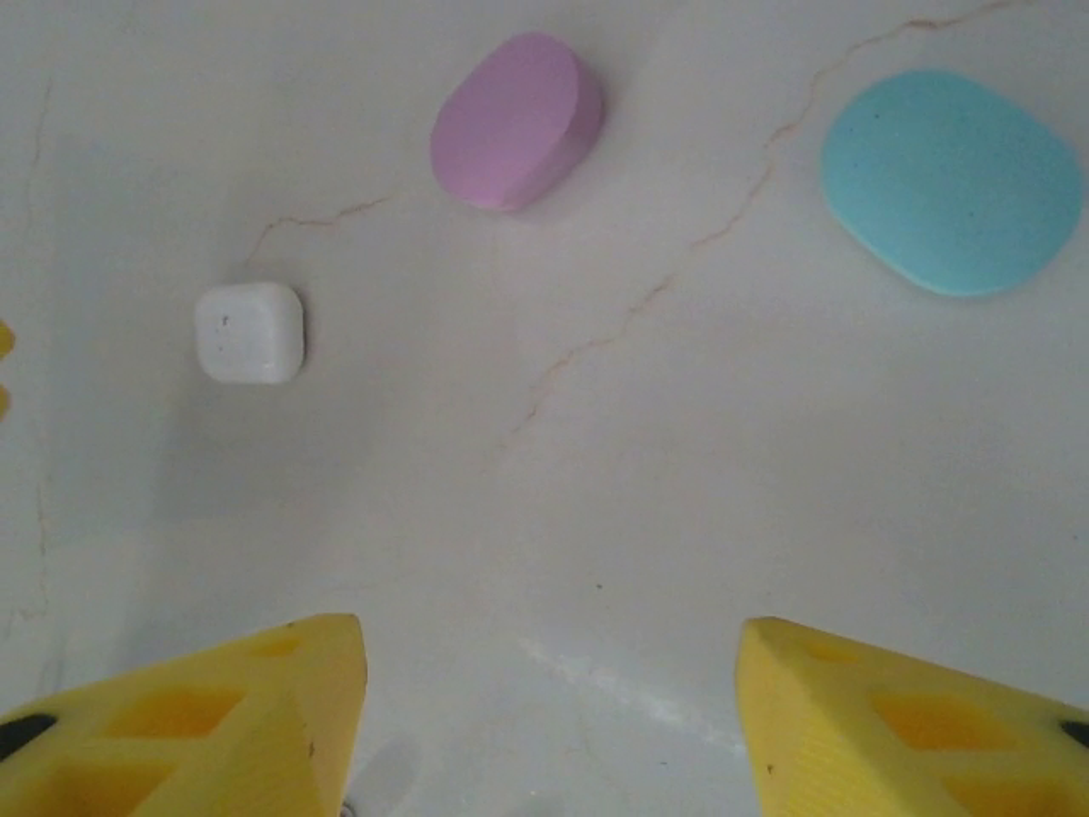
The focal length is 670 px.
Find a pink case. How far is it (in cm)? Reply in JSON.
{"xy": [519, 123], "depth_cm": 20.7}
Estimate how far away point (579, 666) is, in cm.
24.0
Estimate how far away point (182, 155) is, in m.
0.329
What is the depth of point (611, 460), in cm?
22.8
